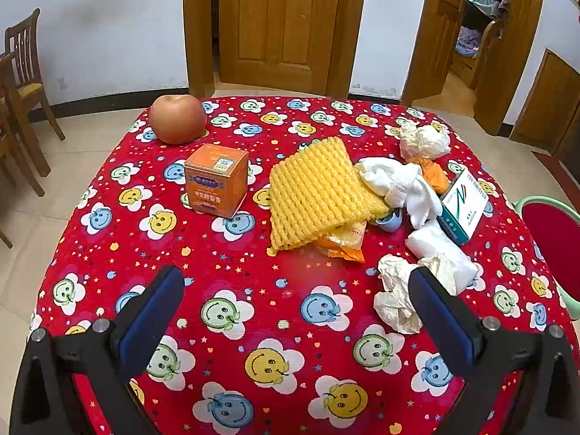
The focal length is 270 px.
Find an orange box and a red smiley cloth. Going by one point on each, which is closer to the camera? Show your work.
Orange box: pixel (215, 171), depth ≈ 20.6 cm
Red smiley cloth: pixel (249, 378), depth ≈ 14.1 cm
Depths: 14.1 < 20.6
Closer to the camera: red smiley cloth
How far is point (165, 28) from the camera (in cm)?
118.3
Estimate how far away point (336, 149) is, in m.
0.216
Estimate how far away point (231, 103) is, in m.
0.404
